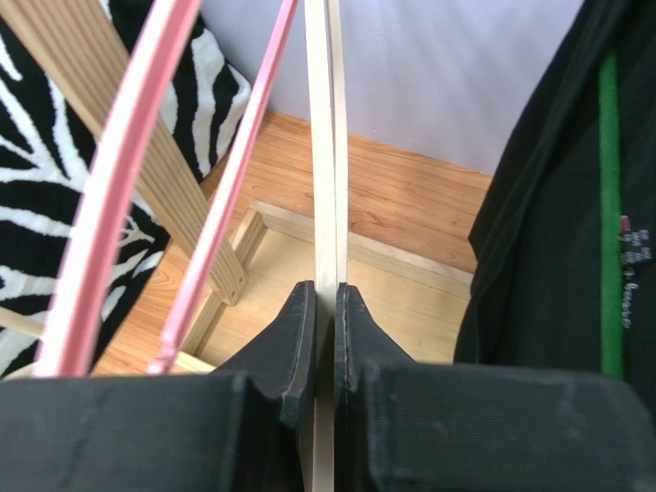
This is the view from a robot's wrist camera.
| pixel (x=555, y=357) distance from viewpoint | 26 centimeters |
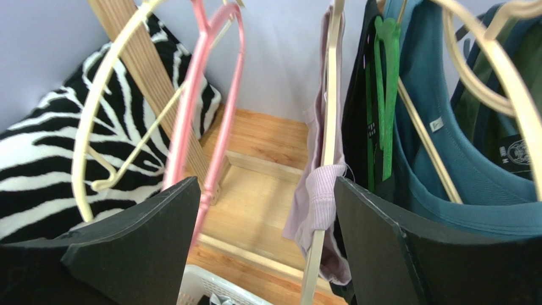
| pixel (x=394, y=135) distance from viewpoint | 34 centimeters |
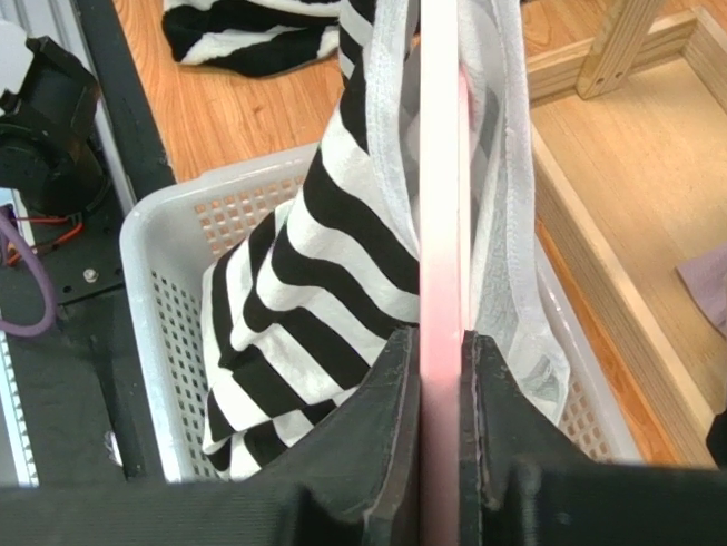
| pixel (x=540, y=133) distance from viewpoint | 65 centimeters |
